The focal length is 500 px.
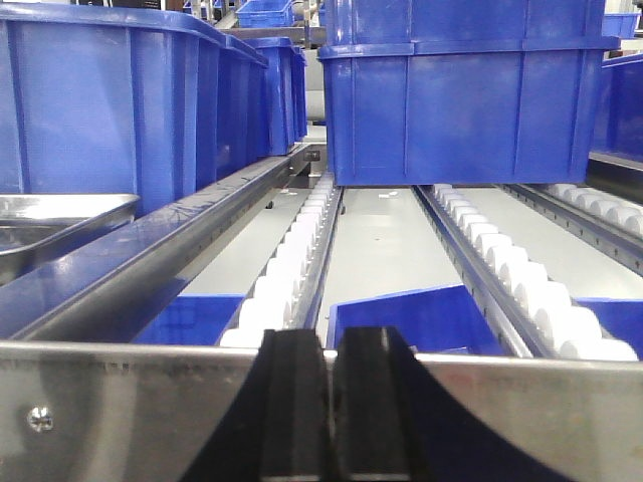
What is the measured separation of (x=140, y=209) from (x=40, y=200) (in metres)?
0.08

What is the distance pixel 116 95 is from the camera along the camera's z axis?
433mm

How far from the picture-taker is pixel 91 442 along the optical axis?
0.525 ft

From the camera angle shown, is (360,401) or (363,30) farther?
(363,30)

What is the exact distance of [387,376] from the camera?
0.09m

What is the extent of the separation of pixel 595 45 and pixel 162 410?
24.32 inches

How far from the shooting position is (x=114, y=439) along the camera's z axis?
15.9cm

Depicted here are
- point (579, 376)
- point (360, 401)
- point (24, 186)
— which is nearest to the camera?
point (360, 401)

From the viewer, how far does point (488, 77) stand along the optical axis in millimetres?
562

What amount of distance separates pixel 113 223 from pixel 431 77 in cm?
39.2

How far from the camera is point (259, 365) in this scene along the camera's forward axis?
9.9 centimetres

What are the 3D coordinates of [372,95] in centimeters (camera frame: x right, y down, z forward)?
(6.2, -16.2, 63.5)

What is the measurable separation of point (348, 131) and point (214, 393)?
543mm

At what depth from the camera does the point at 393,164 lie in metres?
0.65

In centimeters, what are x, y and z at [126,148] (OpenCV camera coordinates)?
(-17.1, -6.6, 43.7)

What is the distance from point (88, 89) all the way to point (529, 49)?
467 mm

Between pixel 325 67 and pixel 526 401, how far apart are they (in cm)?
55.5

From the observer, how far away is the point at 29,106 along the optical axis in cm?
43.1

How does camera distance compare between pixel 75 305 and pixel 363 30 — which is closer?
pixel 75 305

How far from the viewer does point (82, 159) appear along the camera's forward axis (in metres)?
0.42

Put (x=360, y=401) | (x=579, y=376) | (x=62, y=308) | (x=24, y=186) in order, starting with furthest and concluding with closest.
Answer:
1. (x=24, y=186)
2. (x=62, y=308)
3. (x=579, y=376)
4. (x=360, y=401)

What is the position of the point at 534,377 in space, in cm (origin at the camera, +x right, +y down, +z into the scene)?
(6.2, 4.5, 14.9)

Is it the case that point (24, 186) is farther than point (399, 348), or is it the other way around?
point (24, 186)
